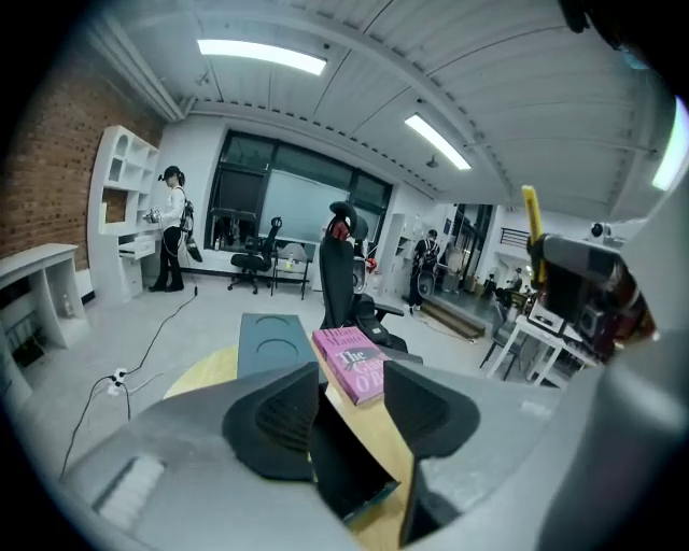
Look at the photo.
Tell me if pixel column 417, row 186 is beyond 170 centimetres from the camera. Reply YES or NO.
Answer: YES.
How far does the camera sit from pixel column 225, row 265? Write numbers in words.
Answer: Two hundred thirty-eight centimetres.
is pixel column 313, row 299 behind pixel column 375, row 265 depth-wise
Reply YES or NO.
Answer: NO.
